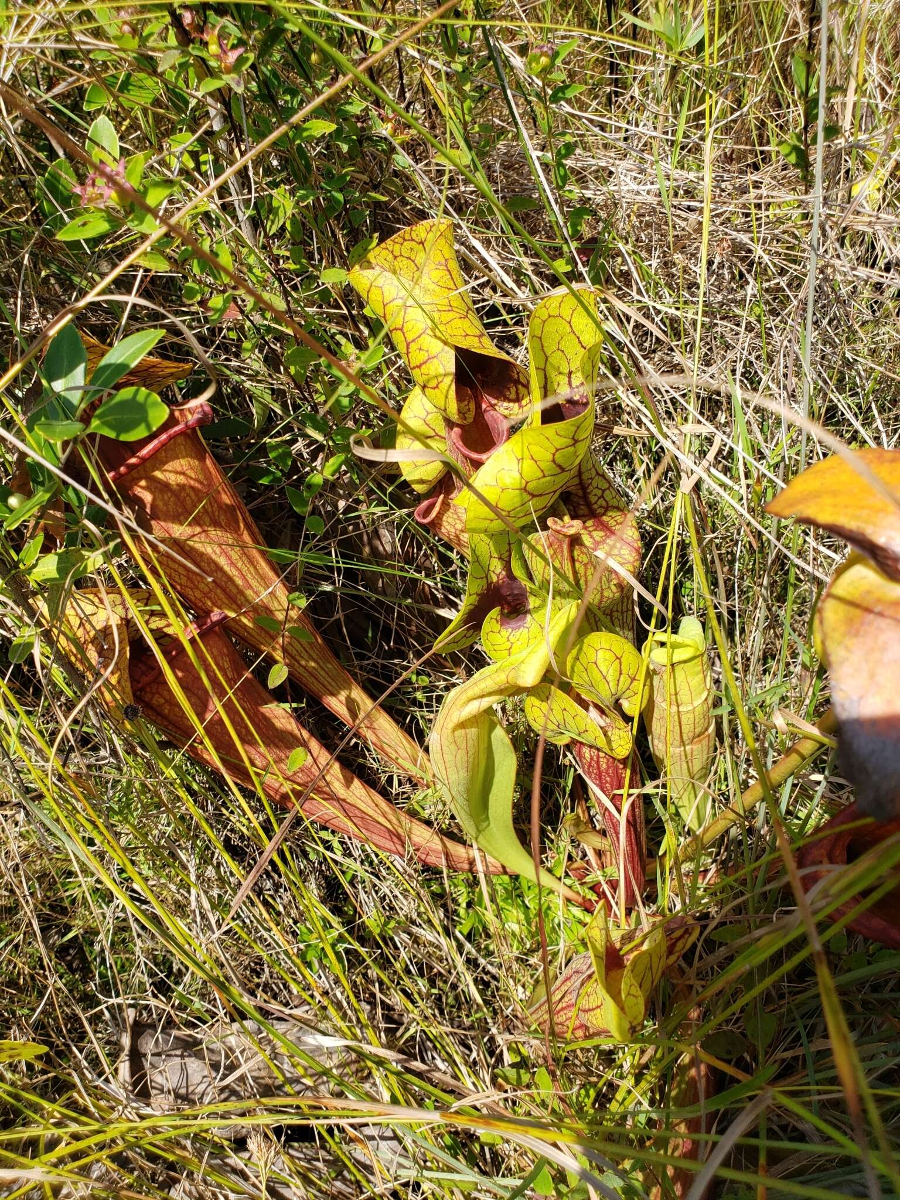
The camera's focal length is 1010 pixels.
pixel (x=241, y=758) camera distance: 49.7 centimeters
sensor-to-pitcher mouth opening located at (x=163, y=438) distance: 43.6 centimeters
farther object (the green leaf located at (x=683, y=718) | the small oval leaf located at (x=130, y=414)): the green leaf
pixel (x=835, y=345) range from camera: 55.1 centimeters
